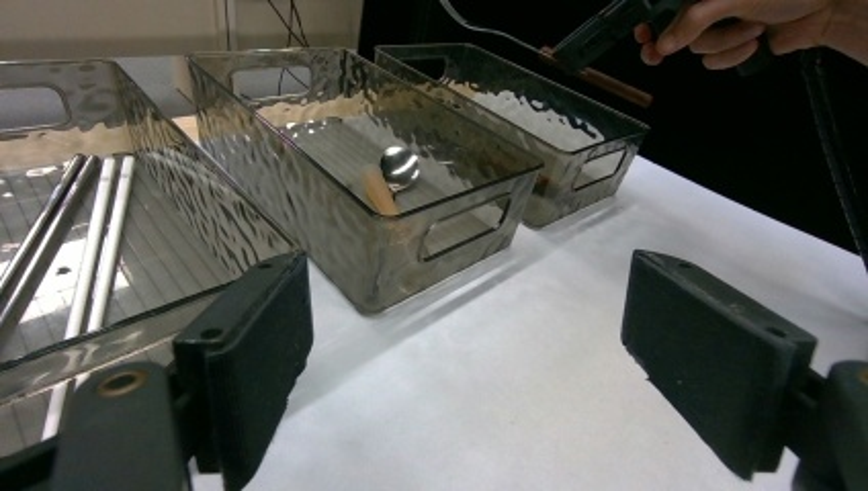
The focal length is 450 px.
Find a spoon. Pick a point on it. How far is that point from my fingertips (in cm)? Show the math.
Where the fingertips would meet: pixel (471, 275), depth ≈ 11.4 cm
Spoon: pixel (400, 160), depth ≈ 37.8 cm
Forward = object depth - fingertip depth = 37.8 - 11.4 = 26.4 cm
Right of the fingertips ≈ -3.8 cm
Down from the fingertips ≈ -8.0 cm
Total distance = sqrt(forward^2 + right^2 + down^2) = sqrt(26.4^2 + (-3.8)^2 + (-8.0)^2) = 27.8 cm
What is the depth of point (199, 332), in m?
0.060
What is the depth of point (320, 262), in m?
0.292
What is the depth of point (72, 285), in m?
0.247
